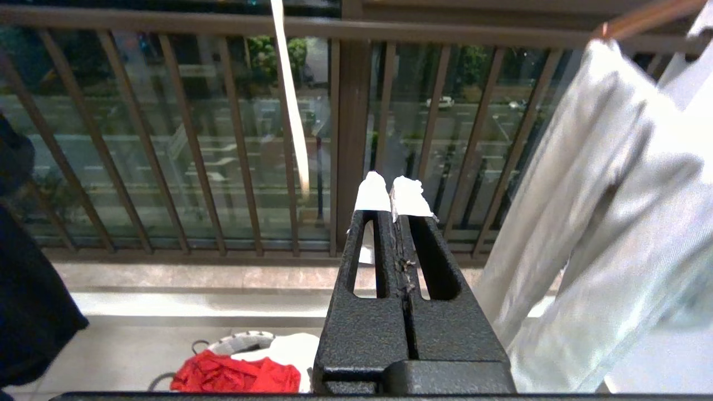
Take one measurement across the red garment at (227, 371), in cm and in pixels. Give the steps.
True size ≈ 31.5 cm
Edge pixels: (178, 371), (298, 371)
Size in pixels = 298 - 178 = 120 px
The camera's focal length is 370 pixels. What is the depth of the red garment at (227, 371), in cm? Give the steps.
Distance from the camera = focal length * true size / size in pixels = 370 * 31.5 / 120 = 97.1 cm
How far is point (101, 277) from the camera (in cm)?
122.3
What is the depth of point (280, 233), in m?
1.260
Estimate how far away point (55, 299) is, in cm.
77.0
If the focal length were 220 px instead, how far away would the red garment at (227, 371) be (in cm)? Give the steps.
Distance from the camera = focal length * true size / size in pixels = 220 * 31.5 / 120 = 57.8 cm
